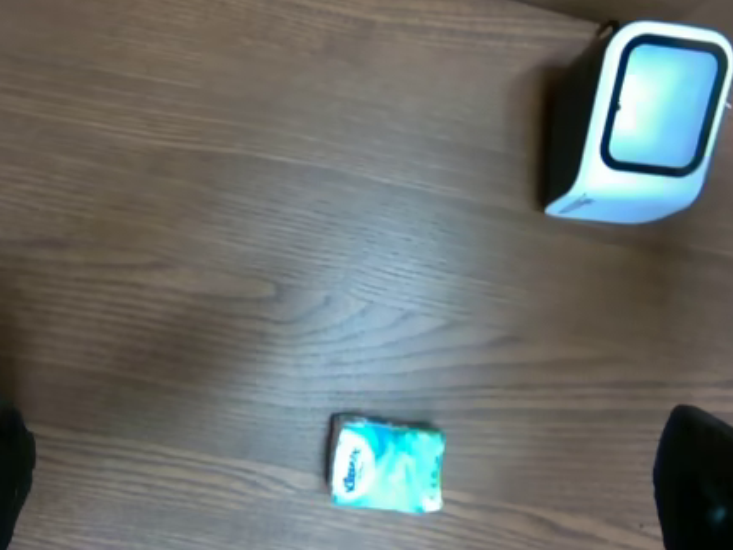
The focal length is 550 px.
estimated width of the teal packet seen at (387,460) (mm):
77
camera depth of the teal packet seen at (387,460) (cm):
36.3
